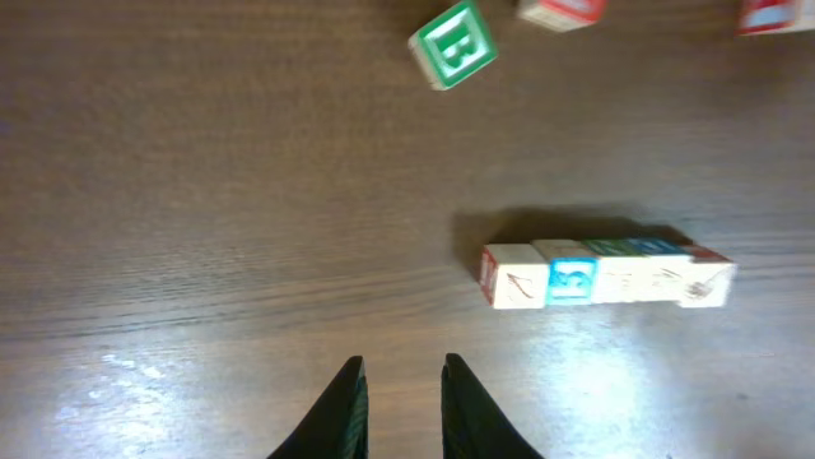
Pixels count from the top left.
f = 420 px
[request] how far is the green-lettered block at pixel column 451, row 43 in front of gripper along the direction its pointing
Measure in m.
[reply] 0.138 meters.
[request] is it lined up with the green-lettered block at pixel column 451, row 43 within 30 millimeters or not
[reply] Nope.
